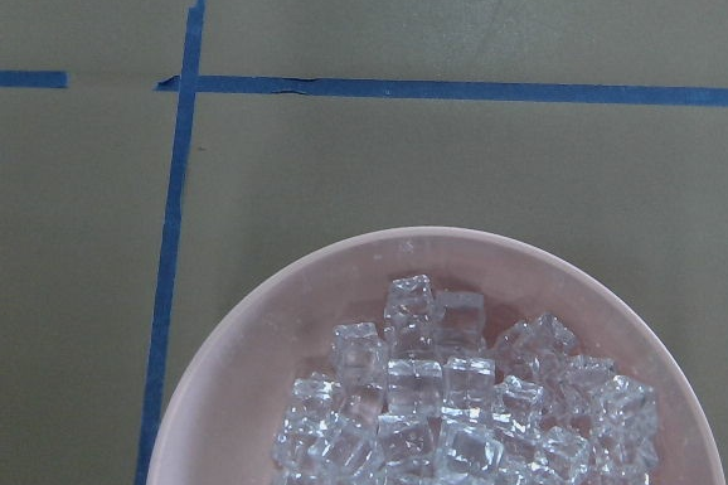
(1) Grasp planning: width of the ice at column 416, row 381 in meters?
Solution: 0.023 metres
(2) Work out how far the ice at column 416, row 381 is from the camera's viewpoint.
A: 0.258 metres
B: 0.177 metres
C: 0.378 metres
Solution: A
